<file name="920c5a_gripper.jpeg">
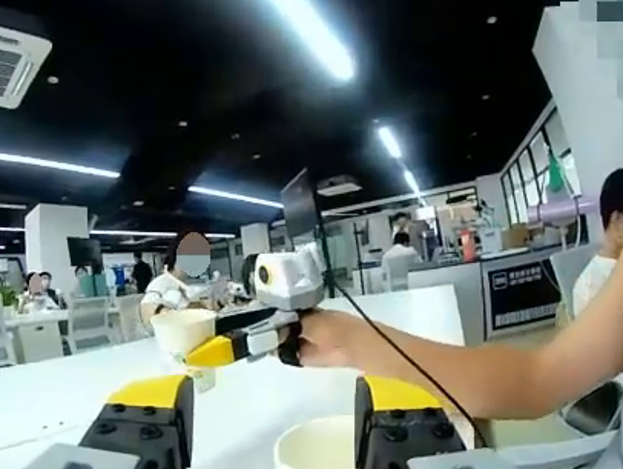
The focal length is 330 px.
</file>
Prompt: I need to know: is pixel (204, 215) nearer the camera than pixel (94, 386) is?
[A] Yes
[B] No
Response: B

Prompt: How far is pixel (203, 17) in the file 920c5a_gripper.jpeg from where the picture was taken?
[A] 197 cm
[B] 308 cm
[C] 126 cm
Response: A

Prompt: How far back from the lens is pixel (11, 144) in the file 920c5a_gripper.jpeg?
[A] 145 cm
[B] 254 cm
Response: B

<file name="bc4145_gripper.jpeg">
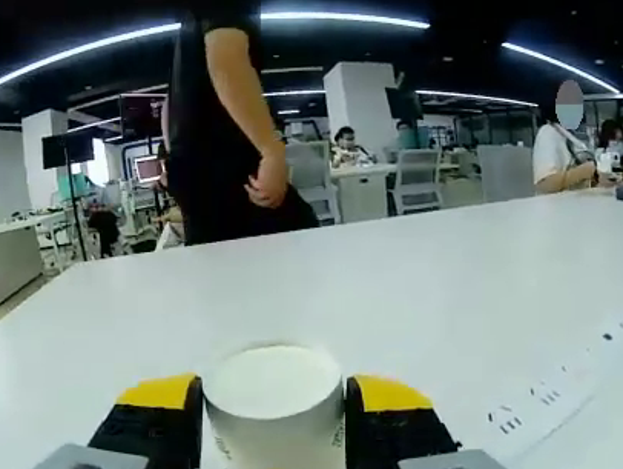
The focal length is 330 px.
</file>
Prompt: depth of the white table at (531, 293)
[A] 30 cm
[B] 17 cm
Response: A

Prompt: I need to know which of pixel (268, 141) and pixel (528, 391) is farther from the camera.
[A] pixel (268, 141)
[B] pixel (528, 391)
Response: A

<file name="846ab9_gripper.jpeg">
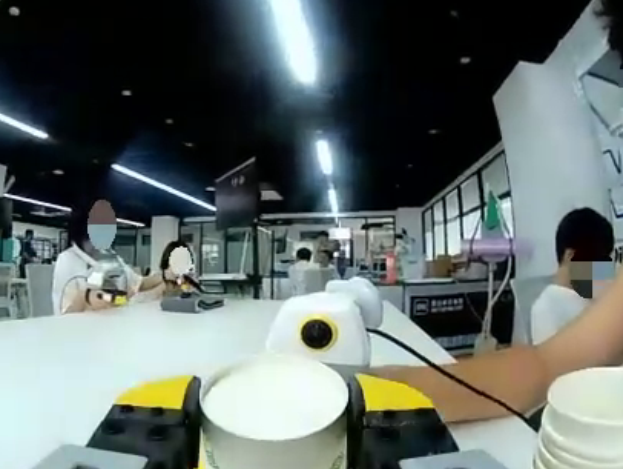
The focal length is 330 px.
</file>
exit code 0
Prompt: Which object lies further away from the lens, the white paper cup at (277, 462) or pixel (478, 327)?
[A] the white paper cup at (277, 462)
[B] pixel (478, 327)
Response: B

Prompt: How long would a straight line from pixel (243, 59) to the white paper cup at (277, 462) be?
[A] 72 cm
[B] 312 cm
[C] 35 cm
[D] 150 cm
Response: B

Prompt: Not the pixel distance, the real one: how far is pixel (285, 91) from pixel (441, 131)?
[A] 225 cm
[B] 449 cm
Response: A

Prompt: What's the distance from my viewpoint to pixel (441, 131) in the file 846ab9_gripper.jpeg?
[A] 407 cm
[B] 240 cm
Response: A

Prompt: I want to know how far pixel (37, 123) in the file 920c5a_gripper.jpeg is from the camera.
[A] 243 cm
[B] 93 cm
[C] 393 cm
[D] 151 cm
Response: A

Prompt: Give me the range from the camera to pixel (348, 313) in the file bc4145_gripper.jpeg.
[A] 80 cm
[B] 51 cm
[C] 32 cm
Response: C

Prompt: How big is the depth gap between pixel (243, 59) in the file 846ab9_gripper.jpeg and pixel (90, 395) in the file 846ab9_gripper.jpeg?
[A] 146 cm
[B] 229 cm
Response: B

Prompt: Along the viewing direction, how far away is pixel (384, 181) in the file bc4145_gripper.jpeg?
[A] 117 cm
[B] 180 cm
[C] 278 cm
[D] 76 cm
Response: C

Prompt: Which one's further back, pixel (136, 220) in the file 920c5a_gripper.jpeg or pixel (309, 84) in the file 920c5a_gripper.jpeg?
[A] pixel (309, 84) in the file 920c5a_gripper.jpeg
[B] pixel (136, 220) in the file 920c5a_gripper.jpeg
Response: B

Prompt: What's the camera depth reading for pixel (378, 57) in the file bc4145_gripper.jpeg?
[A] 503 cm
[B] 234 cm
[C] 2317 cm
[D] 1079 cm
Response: A

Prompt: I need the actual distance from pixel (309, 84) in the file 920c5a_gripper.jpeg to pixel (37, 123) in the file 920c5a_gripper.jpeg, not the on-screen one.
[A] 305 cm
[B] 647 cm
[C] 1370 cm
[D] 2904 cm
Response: A

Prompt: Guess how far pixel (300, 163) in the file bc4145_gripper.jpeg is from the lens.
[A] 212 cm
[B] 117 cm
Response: A

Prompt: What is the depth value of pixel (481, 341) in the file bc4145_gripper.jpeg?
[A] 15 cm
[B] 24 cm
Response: B

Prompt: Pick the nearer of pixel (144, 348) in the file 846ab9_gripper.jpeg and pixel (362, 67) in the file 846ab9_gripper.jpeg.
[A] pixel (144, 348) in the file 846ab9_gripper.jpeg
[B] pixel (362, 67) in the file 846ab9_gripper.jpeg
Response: A

